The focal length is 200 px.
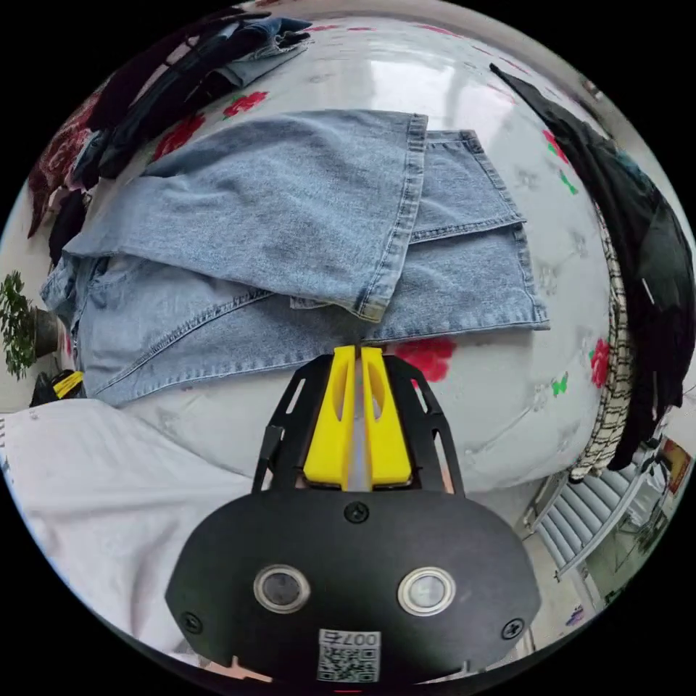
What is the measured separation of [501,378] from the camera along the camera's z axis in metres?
0.16
